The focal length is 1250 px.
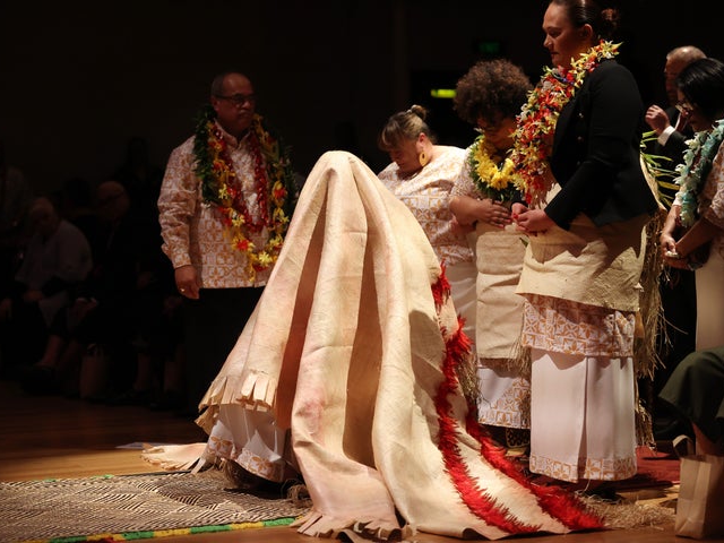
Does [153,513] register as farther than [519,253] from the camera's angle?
No

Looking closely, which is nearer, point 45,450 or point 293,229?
point 293,229

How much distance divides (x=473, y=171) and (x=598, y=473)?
4.94ft

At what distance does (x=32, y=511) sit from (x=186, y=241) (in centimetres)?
185

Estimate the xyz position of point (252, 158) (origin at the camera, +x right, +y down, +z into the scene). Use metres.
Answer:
(-0.50, -0.52, 5.76)

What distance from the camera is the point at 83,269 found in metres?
8.28

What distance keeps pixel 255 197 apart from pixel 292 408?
5.87ft

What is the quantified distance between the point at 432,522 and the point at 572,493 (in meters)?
0.62

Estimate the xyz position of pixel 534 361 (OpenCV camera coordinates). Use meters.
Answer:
(0.60, 0.31, 4.34)

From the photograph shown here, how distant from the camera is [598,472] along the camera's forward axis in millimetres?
4139

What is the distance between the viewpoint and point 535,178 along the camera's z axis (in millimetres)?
4381

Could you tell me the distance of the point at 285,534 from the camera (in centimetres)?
382

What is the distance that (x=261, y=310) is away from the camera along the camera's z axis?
4300 millimetres

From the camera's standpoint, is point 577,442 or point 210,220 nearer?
point 577,442

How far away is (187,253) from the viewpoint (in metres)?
5.67

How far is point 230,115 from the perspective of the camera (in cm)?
571

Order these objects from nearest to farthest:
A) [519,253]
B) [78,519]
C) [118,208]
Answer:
[78,519]
[519,253]
[118,208]

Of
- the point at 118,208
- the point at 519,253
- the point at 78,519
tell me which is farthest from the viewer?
the point at 118,208

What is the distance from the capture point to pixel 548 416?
424 centimetres

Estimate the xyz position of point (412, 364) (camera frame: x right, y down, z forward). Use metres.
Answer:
(0.17, 0.32, 4.25)

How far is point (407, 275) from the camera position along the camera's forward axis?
171 inches

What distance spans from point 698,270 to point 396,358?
1.42m

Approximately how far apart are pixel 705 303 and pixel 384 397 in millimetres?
1474
